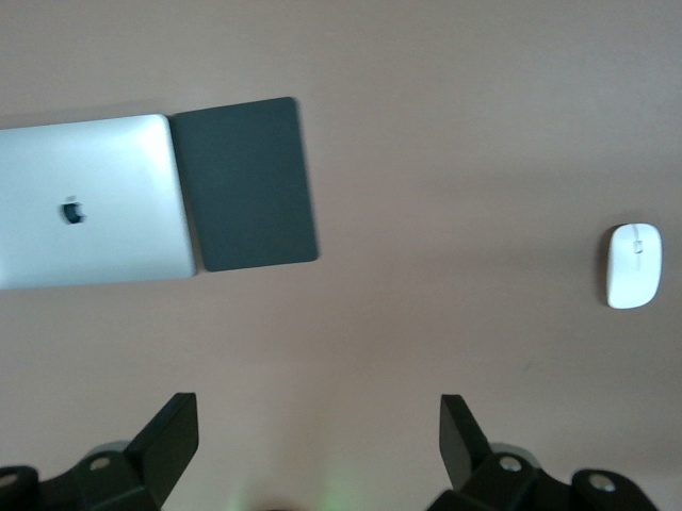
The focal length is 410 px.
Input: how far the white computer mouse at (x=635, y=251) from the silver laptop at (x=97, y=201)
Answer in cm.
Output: ~68.6 cm
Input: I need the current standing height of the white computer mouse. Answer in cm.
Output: ~2.7 cm
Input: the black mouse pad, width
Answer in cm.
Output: ~15.6 cm
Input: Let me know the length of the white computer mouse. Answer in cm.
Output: ~11.1 cm
